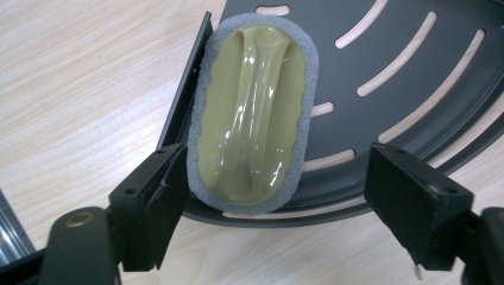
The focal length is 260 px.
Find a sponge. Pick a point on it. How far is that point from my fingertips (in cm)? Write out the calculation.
Where the fingertips would meet: at (274, 159), depth: about 11.4 cm
Sponge: at (254, 95), depth: about 15.5 cm
Forward = object depth - fingertip depth = 15.5 - 11.4 = 4.1 cm
Right of the fingertips: about -0.8 cm
Down from the fingertips: about -3.6 cm
Distance = sqrt(forward^2 + right^2 + down^2) = sqrt(4.1^2 + (-0.8)^2 + (-3.6)^2) = 5.5 cm
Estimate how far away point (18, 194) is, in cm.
19.6
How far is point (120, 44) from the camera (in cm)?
19.4
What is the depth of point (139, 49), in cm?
19.4
